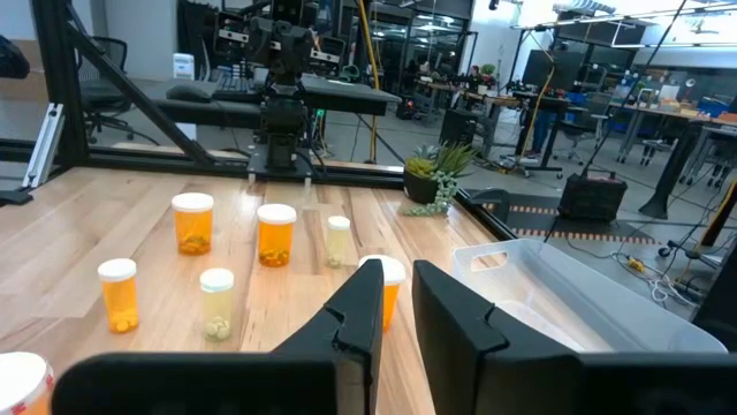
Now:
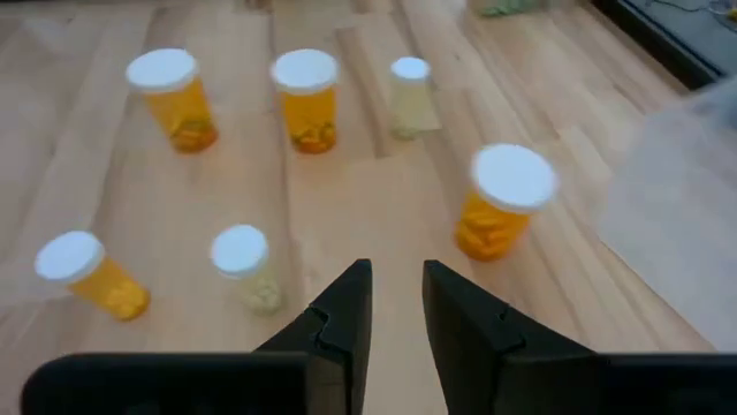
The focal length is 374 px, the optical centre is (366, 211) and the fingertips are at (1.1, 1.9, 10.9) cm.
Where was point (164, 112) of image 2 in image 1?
[184, 226]
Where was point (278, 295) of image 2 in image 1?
[227, 330]
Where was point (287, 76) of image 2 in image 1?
[265, 214]
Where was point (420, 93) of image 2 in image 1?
[346, 237]
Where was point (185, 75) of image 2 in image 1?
[206, 206]
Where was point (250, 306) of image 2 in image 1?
[207, 331]
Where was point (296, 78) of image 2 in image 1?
[271, 215]
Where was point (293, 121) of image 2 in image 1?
[262, 243]
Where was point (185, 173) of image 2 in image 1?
[182, 266]
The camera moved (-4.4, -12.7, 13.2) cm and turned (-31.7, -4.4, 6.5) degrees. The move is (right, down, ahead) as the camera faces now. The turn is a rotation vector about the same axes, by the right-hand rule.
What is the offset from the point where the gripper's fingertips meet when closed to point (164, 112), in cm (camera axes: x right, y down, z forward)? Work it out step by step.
Match in image 1: (184, 226)
Lens distortion: small
Corrected for the turn = (184, 226) rotated by (31.7, 4.4, -6.5) degrees = (189, 27)
Disparity in y = 27 − 112 = -85 px
Pixels from centre = 27 − 211 = -184 px
Depth = (focal length × move down − pixels from centre × move ahead) ÷ disparity = (374 × (-12.7) − (-184) × 13.2) ÷ (-85) = (-4749.8 − (-2428.8)) ÷ (-85) = -2321 ÷ (-85) = 27.3 cm
Right of the camera ≈ -14.9 cm
Down from the camera ≈ -7.3 cm
From the fingertips = (right, down, depth) − fingertips = (-14.9, -7.3, 27.3) − (1.1, 1.9, 10.9) = (-16.0, -9.2, 16.4) cm
Would closing now pinch that exact spot? no
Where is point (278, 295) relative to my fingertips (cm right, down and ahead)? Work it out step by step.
Match in image 1: (227, 330)
Lens distortion: small
Corrected for the turn = (227, 330) rotated by (31.7, 4.4, -6.5) degrees = (265, 130)
Disparity in y = 130 − 295 = -165 px
Pixels from centre = 130 − 211 = -81 px
Depth = (focal length × move down − pixels from centre × move ahead) ÷ disparity = (374 × (-12.7) − (-81) × 13.2) ÷ (-165) = (-4749.8 − (-1069.2)) ÷ (-165) = -3680.6 ÷ (-165) = 22.3 cm
Right of the camera = (x − centre x) × depth ÷ focal length = (278 − 366) × 22.3 ÷ 374 = -5.2 cm
Down from the camera = (y − centre y) × depth ÷ focal length = (295 − 211) × 22.3 ÷ 374 = 5.0 cm
From the fingertips = (right, down, depth) − fingertips = (-5.2, 5.0, 22.3) − (1.1, 1.9, 10.9) = (-6.3, 3.1, 11.4) cm
Would closing now pinch that exact spot? no
